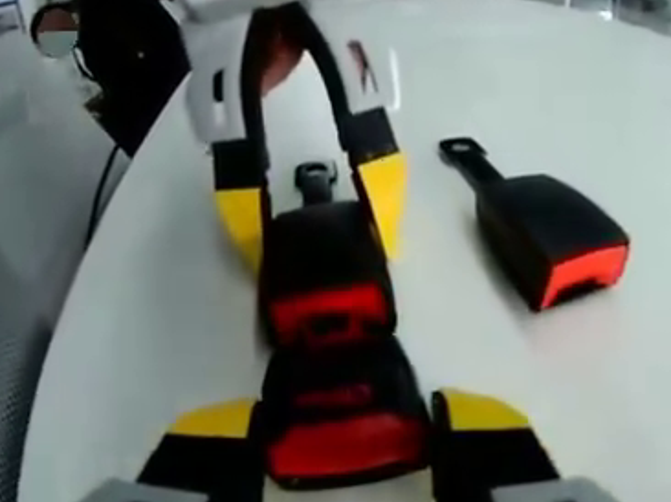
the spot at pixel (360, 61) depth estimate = 15.6 cm
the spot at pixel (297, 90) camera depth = 41.2 cm
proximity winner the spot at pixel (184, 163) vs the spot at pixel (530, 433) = the spot at pixel (530, 433)
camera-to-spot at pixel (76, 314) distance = 18.7 cm
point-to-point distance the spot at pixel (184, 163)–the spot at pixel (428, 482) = 29.9 cm
